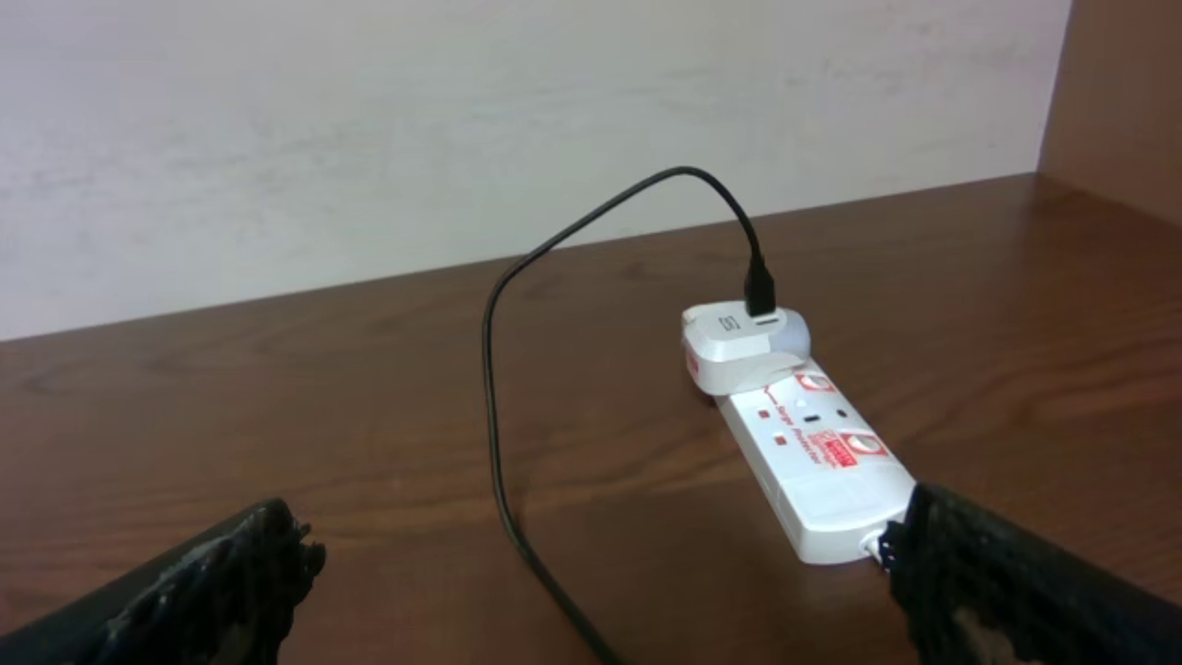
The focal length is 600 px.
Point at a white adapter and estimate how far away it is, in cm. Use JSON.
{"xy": [745, 351], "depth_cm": 34.0}
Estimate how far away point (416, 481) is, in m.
0.348
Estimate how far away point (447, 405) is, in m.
0.407
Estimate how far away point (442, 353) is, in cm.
46.5
